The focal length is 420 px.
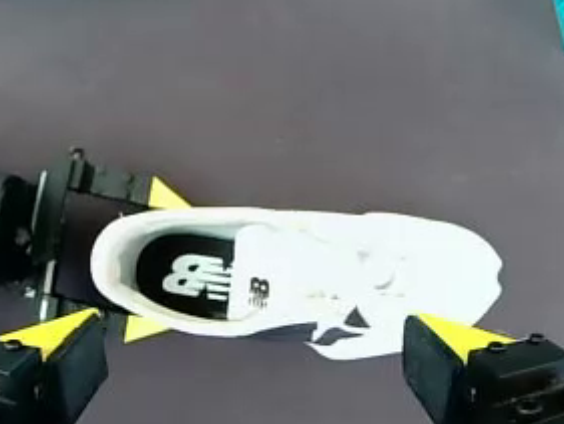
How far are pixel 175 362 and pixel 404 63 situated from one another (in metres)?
0.327

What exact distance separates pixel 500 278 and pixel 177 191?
0.292m

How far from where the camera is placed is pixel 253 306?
237 mm

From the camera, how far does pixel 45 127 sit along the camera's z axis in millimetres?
334

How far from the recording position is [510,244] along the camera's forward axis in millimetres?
346

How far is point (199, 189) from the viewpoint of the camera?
33.6 centimetres

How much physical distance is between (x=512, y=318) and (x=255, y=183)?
0.263 meters

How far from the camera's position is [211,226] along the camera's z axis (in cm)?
26.2

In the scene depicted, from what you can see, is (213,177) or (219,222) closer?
(219,222)

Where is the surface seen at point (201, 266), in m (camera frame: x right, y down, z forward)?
(-0.055, 0.038, 0.289)

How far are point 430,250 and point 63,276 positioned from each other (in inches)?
11.32

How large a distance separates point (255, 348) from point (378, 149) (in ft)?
0.628

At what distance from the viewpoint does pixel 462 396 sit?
85 millimetres

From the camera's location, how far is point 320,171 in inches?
13.54

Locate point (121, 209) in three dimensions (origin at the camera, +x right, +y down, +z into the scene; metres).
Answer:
(-0.132, 0.000, 0.331)

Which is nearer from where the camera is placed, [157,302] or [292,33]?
[157,302]

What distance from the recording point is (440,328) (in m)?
0.107

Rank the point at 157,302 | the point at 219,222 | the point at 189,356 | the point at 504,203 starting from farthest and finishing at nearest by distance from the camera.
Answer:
the point at 504,203
the point at 189,356
the point at 157,302
the point at 219,222

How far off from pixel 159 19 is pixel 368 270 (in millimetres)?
290

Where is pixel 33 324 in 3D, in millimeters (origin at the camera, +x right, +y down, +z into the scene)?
(-213, 104, 314)

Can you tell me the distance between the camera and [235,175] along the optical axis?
0.339m

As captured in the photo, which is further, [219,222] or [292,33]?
[292,33]

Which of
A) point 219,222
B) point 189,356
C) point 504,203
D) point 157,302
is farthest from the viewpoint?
point 504,203
